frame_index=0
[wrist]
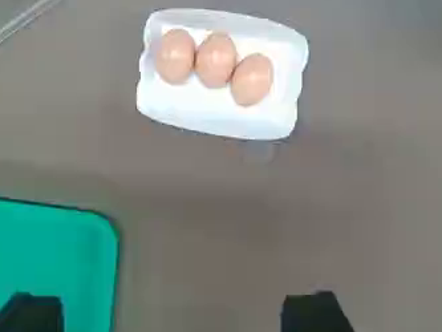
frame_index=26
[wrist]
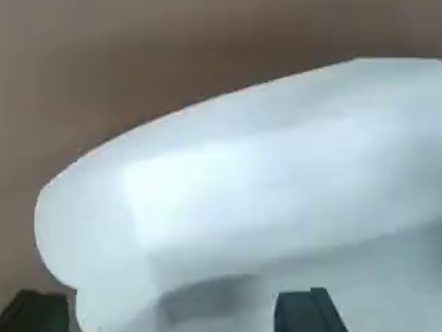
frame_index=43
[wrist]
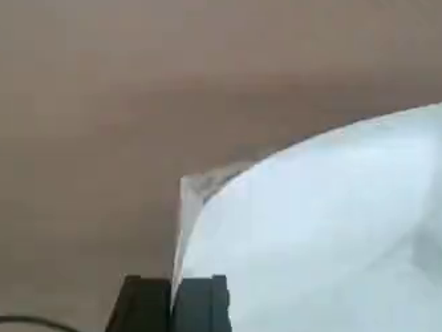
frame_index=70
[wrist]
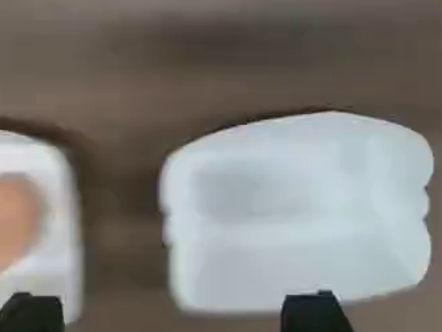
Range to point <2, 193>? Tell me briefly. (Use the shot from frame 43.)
Around 0.335 meters.

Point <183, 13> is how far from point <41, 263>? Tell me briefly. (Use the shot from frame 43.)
approx 0.195 meters

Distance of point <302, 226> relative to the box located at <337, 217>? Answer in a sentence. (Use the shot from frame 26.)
That's roughly 0.012 meters.

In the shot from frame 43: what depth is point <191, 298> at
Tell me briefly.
Depth: 0.134 meters.

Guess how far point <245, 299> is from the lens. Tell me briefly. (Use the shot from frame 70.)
Around 0.329 meters.

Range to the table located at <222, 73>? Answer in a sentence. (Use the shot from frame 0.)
It's 0.534 meters away.

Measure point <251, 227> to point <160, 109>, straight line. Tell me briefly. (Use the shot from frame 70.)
0.093 meters or so.

